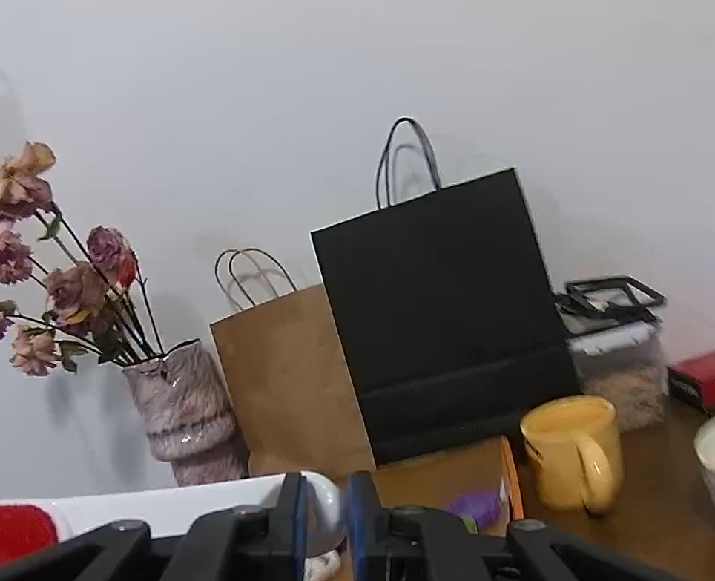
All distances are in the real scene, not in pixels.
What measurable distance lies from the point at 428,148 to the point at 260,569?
2.065 feet

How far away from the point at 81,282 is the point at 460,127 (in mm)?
521

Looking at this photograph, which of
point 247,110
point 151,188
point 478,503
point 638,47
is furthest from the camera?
point 151,188

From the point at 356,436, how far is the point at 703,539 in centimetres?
44.2

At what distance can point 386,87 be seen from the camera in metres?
0.705

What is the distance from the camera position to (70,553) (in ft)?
0.238

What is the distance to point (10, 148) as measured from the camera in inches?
35.23

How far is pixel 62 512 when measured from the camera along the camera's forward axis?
155mm

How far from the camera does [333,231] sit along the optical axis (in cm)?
64.5

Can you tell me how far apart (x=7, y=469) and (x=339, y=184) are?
982mm

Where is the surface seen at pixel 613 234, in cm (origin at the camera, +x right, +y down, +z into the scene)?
(32.8, -7.9, 65.4)

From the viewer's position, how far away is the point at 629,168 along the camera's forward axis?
636 millimetres

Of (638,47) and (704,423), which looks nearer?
(704,423)

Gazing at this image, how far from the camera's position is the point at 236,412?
779mm

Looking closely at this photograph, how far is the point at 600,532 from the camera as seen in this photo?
1.335 feet

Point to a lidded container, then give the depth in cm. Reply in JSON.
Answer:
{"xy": [617, 347], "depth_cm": 56.0}

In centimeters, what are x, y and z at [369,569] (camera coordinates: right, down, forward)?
(0.3, 4.9, 8.8)

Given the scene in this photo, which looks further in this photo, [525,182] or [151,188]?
[151,188]

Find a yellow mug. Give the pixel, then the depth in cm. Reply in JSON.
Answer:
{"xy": [576, 451], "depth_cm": 45.4}
